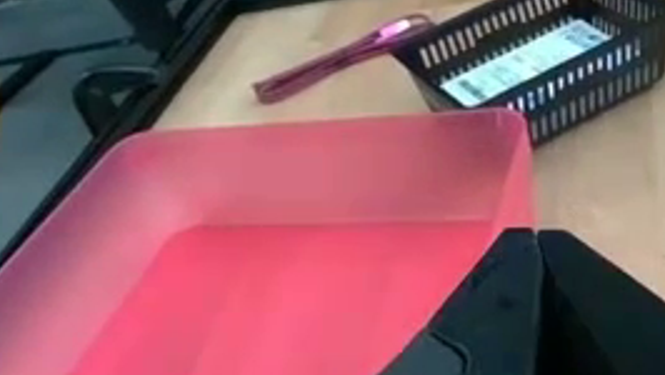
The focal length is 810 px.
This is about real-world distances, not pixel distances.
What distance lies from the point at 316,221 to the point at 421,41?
139mm

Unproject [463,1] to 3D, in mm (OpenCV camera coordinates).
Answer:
(112, -159, 674)

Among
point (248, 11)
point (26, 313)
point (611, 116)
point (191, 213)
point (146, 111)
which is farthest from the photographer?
point (248, 11)

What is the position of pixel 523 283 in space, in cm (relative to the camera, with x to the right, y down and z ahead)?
(2.1, 1.0, 8.5)

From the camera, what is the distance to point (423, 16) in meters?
0.674

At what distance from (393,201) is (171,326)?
137 mm

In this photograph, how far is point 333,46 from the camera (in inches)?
26.88

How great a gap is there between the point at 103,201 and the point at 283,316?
13.1 cm

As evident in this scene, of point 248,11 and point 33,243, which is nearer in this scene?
point 33,243

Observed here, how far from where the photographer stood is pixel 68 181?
60.0cm

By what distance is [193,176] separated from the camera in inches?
19.88

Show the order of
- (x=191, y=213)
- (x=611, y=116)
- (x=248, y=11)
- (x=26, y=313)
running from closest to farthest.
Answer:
1. (x=26, y=313)
2. (x=611, y=116)
3. (x=191, y=213)
4. (x=248, y=11)

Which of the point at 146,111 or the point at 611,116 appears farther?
the point at 146,111

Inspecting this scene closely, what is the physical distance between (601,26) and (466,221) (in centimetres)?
19.2

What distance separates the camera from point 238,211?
507 millimetres

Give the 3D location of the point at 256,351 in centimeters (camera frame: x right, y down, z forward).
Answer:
(-3.6, 8.1, 41.9)

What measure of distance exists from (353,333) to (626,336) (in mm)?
341

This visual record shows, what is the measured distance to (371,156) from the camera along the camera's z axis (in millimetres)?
446

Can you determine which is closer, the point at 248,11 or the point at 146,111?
the point at 146,111

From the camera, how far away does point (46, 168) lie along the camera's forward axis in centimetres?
252.2

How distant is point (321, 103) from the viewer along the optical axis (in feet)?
2.006

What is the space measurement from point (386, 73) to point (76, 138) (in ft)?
7.175

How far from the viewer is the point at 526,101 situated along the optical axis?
1.467 ft
